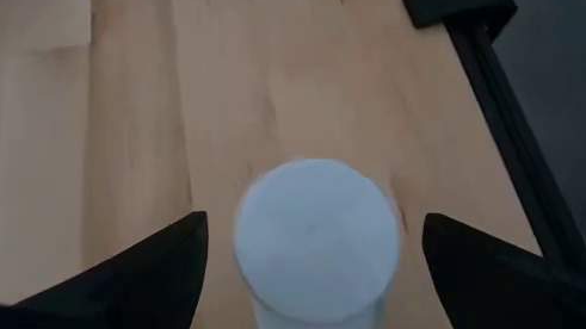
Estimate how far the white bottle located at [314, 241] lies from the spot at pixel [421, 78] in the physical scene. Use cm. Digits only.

14.7

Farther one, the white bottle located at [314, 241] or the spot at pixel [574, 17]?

spot at pixel [574, 17]

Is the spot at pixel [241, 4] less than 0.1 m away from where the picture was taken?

no

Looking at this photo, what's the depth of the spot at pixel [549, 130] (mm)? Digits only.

1141

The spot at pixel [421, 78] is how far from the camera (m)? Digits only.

0.204

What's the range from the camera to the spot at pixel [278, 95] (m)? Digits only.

0.199

